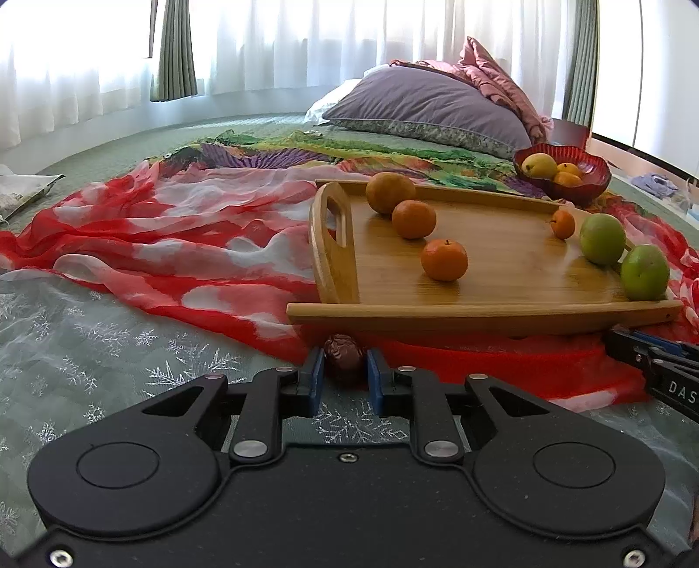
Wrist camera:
Q1. Quick one: depth of point (563, 231)?
1. 6.0 cm
2. 18.4 cm
3. 10.5 cm
4. 32.1 cm
A1. 4.

Q2. How far away from the viewer does point (382, 374) sit?
1. 6.1 cm
2. 10.7 cm
A2. 2.

Q3. Looking at this photo, would you say point (273, 75) is nearer to the camera than point (168, 131)?
1. Yes
2. No
A3. 2.

Q4. Roughly how far is point (105, 215) from point (273, 75) in the actual scene?
1. 144.9 cm
2. 208.2 cm
A4. 1.

